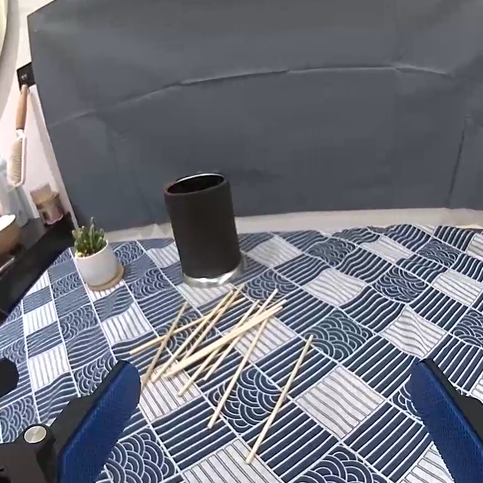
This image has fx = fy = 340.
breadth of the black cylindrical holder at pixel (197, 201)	10.0 cm
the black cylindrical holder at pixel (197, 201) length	19.1 cm
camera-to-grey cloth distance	55.2 cm
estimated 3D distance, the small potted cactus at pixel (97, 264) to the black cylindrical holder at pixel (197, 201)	23.5 cm
